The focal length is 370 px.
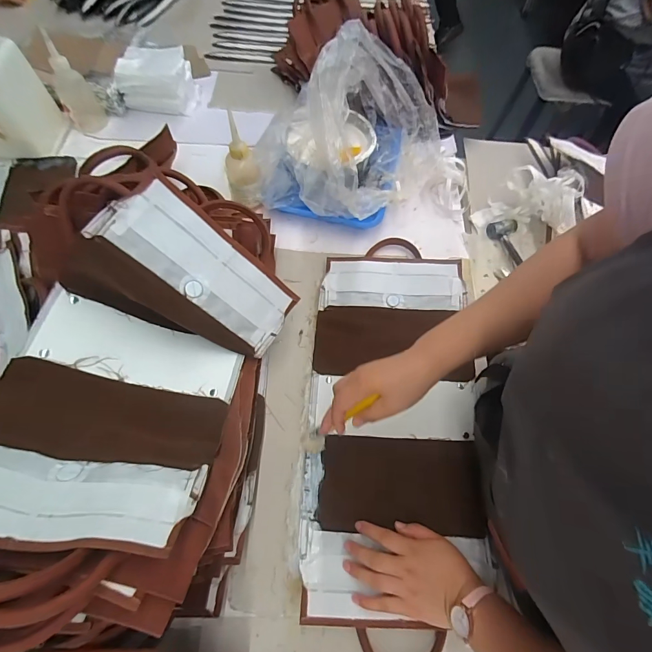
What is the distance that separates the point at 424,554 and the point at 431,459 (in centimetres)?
12.2

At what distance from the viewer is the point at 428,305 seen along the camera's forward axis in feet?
2.010

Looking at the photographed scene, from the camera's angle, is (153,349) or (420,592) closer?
(420,592)

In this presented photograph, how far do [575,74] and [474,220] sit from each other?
112.6 cm

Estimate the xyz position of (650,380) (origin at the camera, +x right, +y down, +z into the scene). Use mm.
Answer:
(154, 26, 168)

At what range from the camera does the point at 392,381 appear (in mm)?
387

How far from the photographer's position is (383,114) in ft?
2.478

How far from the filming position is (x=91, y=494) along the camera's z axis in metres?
0.335

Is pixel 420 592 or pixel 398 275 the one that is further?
pixel 398 275

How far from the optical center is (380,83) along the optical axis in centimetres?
68.6

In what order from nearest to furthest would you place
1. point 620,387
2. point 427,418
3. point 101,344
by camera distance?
1. point 620,387
2. point 101,344
3. point 427,418

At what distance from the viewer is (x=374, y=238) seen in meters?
0.684

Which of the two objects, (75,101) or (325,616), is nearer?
(325,616)

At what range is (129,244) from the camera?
437mm

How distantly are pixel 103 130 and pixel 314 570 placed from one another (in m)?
0.921

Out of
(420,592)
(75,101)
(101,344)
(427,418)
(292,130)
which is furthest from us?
(75,101)

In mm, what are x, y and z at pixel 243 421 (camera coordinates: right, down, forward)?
(-106, 124, 471)

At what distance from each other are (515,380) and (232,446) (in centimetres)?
32.2

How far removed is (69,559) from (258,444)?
247 mm

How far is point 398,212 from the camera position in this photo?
71.6cm

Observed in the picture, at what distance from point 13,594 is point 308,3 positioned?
1.064 metres

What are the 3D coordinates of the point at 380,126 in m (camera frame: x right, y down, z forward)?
(0.114, -0.406, 0.775)

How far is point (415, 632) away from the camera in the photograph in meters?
0.402
